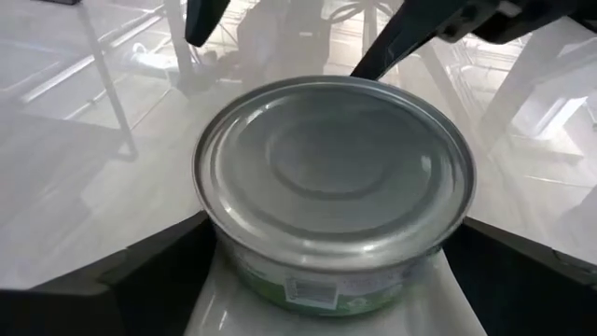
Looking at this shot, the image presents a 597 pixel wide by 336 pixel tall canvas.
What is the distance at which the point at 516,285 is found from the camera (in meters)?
0.073

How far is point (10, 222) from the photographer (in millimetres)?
102

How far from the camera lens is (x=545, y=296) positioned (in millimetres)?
66

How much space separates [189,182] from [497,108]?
189 millimetres

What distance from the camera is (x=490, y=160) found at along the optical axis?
0.154m

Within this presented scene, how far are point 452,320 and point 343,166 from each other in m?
0.060

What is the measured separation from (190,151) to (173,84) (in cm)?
6.1

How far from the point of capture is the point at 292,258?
0.074 meters

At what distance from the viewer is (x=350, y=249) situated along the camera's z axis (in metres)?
0.075

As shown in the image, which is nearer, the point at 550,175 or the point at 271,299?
the point at 271,299

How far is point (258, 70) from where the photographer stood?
19.8 cm

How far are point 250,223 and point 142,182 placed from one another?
0.067m

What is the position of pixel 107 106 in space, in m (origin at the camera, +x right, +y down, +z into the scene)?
(-0.099, -0.033, 0.153)

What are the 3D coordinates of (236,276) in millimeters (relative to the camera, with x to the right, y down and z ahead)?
(-22, 35, 100)

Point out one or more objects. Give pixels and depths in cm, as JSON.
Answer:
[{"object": "can", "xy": [334, 178], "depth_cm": 8.8}]

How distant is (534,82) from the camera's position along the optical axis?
0.732 ft

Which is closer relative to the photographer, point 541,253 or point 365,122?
point 541,253
